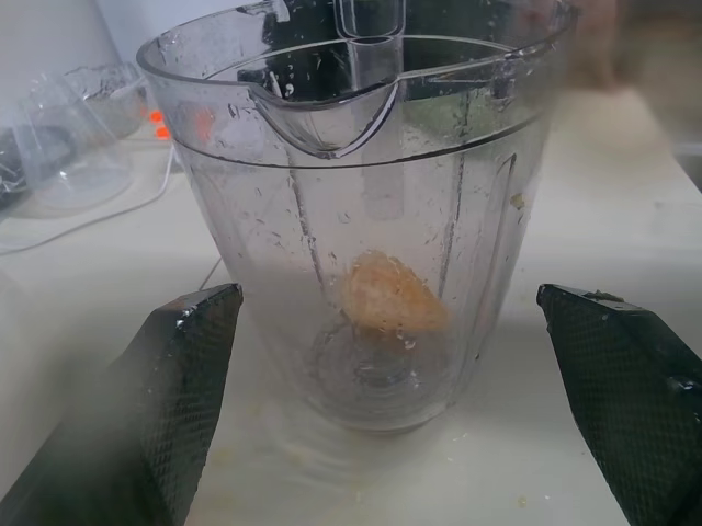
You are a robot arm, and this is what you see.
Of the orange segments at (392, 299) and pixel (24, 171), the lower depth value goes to the orange segments at (392, 299).
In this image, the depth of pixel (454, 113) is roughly 9 centimeters.
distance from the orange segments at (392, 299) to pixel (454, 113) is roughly 6 centimeters
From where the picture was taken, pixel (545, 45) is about 9 centimeters away.
